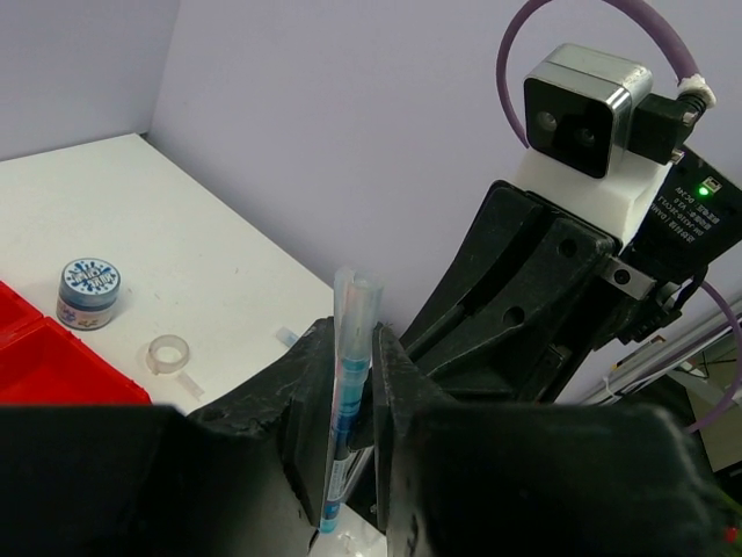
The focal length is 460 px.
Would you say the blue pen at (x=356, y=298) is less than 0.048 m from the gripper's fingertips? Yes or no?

Yes

